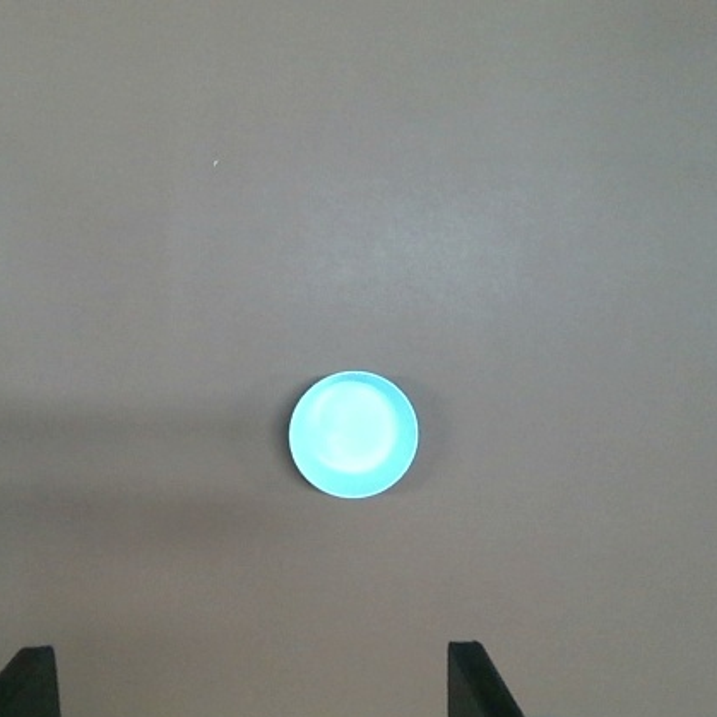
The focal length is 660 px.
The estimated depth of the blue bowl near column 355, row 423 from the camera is 64 centimeters.
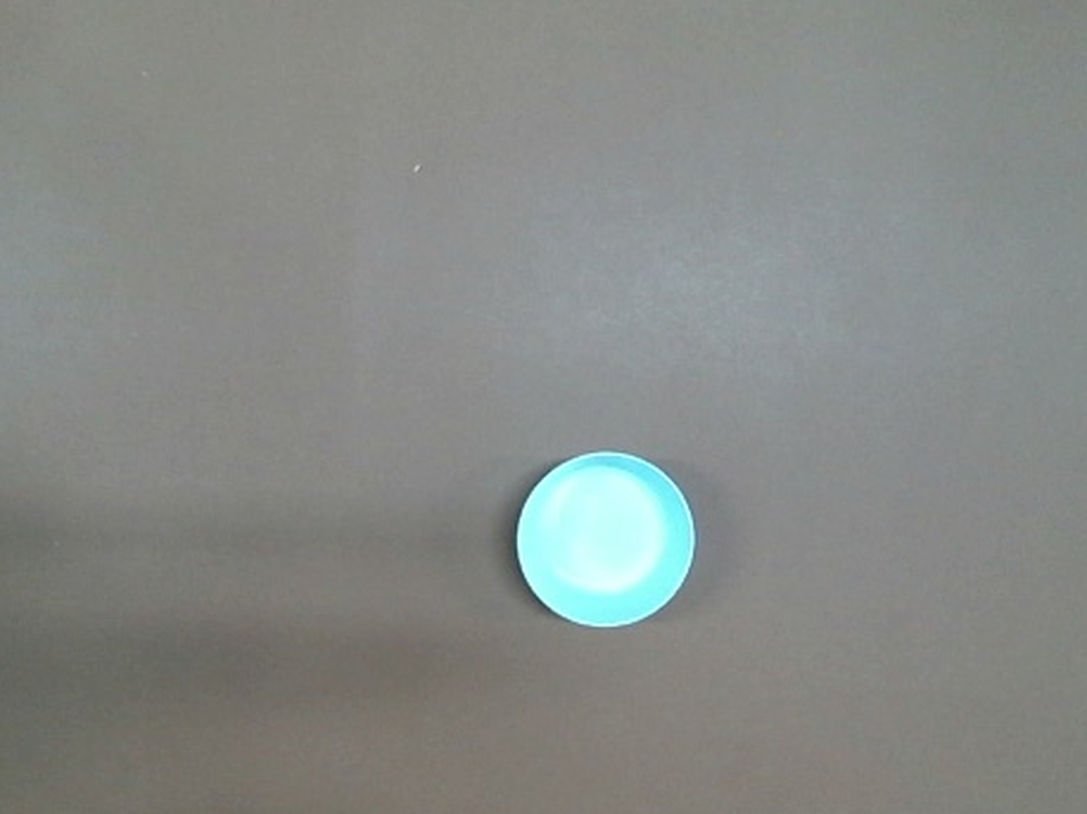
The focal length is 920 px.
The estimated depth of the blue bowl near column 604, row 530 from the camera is 65 centimeters.
